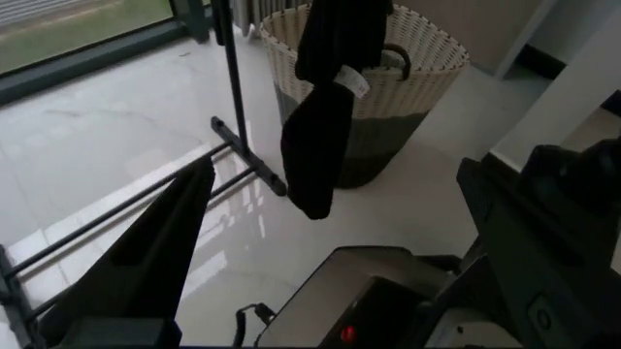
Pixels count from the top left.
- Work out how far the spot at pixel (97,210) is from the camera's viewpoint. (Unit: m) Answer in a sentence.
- In camera coordinates, the spot at pixel (97,210) has a depth of 0.993 m.
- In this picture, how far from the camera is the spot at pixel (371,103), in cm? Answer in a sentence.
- The spot at pixel (371,103) is at a depth of 75.9 cm.
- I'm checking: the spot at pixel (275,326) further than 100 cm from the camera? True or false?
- false
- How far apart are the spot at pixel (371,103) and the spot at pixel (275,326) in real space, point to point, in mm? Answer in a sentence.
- distance from the spot at pixel (371,103) to the spot at pixel (275,326) is roughly 529 mm
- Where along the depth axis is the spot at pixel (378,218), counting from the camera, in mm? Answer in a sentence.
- The z-distance from the camera to the spot at pixel (378,218) is 1013 mm.
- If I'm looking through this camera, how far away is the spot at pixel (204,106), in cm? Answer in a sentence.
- The estimated depth of the spot at pixel (204,106) from the camera is 131.5 cm.
